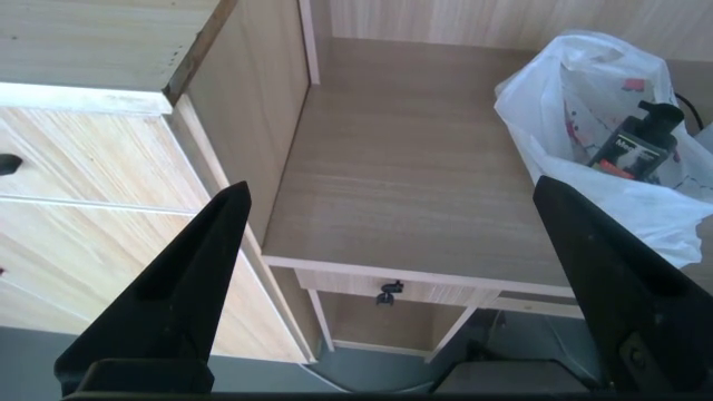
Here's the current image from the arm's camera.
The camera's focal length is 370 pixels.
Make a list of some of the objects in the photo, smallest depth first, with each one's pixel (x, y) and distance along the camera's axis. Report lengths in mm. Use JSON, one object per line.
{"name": "black pump bottle", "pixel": [637, 147], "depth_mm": 430}
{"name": "wooden drawer cabinet", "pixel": [331, 282], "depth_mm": 529}
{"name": "white plastic bag", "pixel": [563, 106], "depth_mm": 543}

